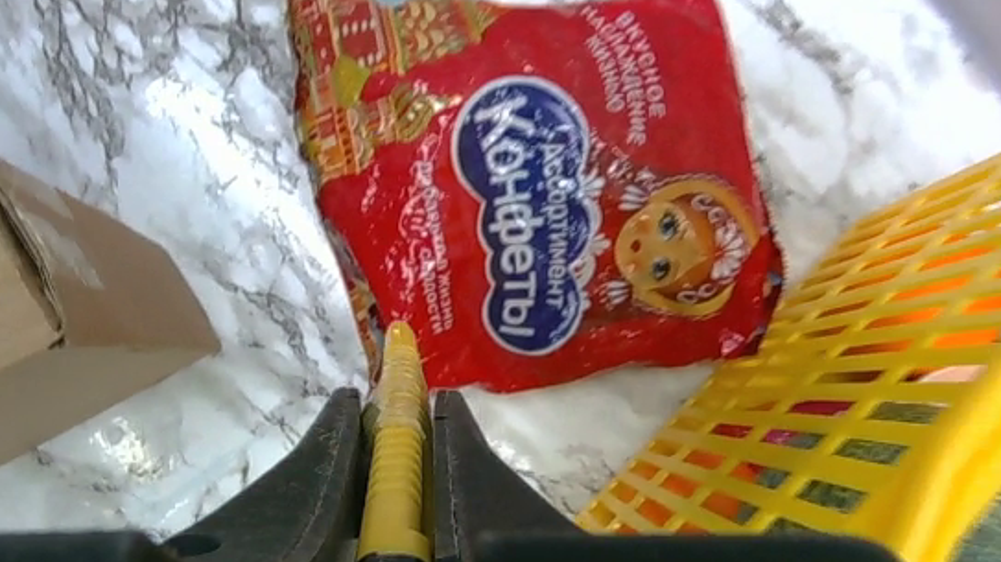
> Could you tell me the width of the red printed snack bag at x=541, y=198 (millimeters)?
202 mm
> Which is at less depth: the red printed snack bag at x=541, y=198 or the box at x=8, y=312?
the box
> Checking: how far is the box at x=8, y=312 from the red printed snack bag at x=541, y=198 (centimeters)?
22.1 cm
